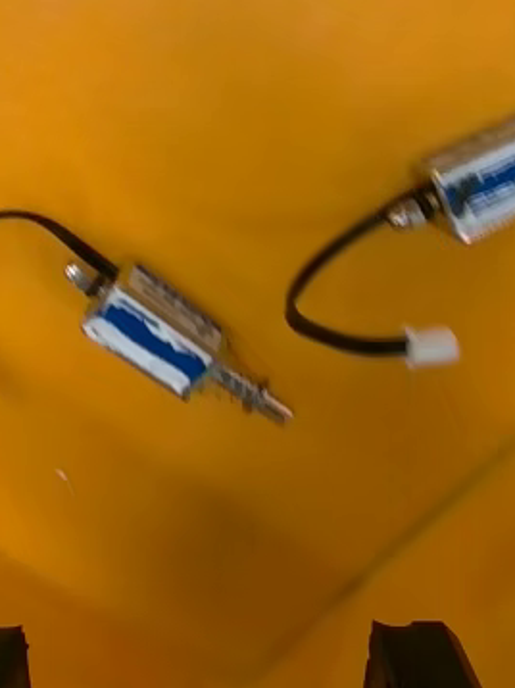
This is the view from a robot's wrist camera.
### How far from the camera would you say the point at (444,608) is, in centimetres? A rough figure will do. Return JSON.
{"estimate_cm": 19}

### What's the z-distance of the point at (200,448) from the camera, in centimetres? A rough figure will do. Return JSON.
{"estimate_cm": 19}

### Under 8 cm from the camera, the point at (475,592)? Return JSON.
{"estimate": false}

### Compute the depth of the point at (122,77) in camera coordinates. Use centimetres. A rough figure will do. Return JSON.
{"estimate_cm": 15}

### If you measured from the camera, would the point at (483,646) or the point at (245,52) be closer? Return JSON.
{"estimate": "point at (245,52)"}

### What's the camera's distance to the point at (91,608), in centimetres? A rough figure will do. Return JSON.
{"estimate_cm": 22}

